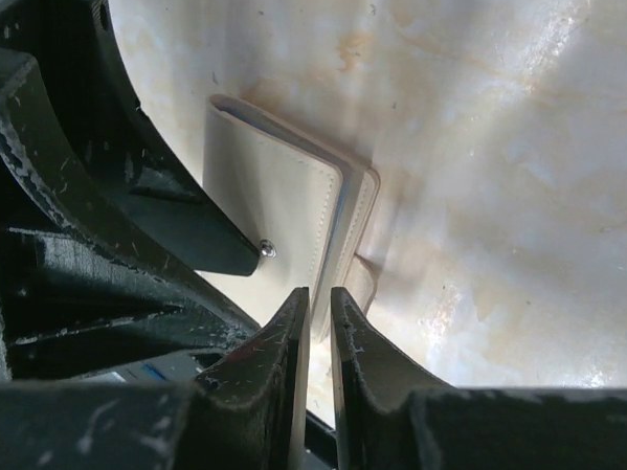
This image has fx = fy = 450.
Say the depth of pixel (497, 205). I need it in metres.
0.145
Say the depth of pixel (316, 143). I need it in metres.
0.177
Say the depth of pixel (54, 319). I need it in metres.
0.139
Say the depth of pixel (598, 158). I need it in metres.
0.121
